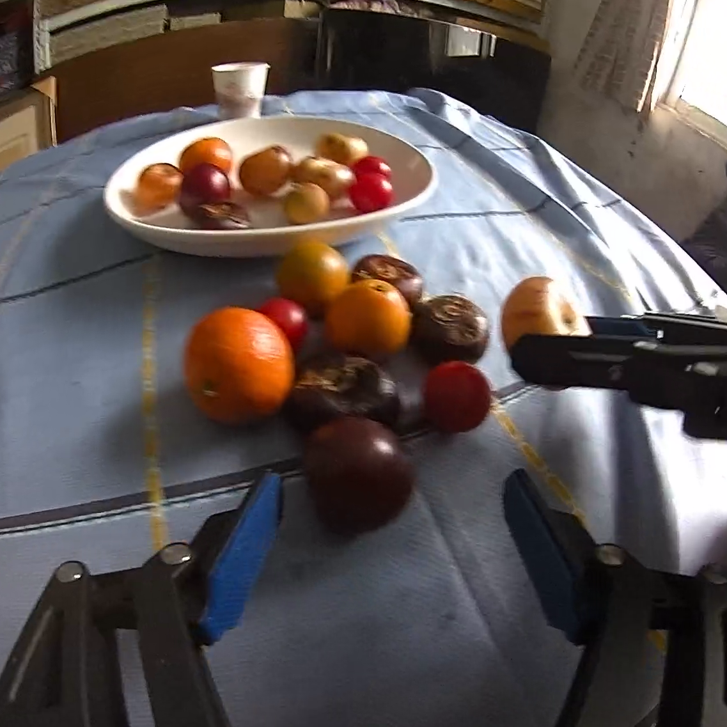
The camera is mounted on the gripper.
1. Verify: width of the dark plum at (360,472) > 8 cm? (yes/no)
No
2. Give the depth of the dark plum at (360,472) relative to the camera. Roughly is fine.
It's about 0.12 m away.
